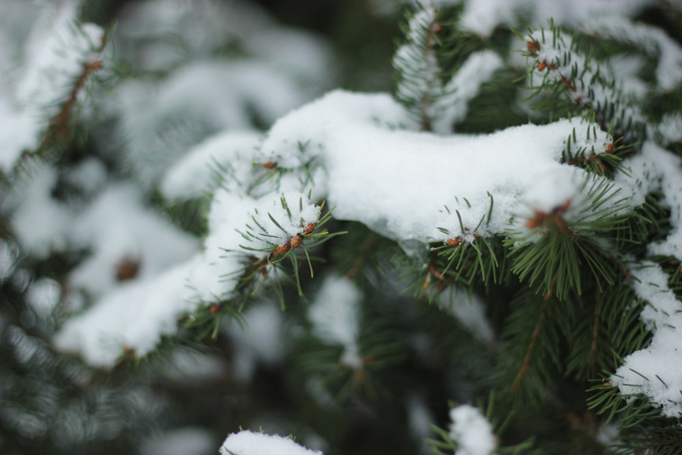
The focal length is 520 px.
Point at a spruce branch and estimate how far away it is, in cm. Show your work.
Pixel: (582, 84)
Edges: (527, 39), (644, 134)
Span in pixels = √((644 - 527)² + (134 - 39)²) = 151 px
Real span ≈ 7.0 cm
Depth = focal length · real span / span in pixels = 520 · 7.0 / 151 = 24.1 cm
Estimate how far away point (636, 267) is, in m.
0.239
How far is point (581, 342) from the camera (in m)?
0.259
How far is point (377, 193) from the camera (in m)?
0.238
